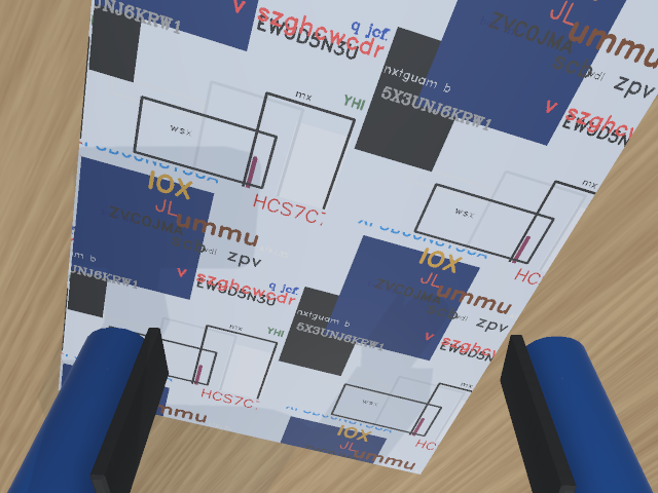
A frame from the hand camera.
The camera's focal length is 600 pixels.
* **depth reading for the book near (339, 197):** 17 cm
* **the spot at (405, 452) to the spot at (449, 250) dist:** 9 cm
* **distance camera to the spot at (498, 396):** 26 cm
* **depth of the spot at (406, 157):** 16 cm
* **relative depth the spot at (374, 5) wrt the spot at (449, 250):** -4 cm
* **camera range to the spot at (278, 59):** 15 cm
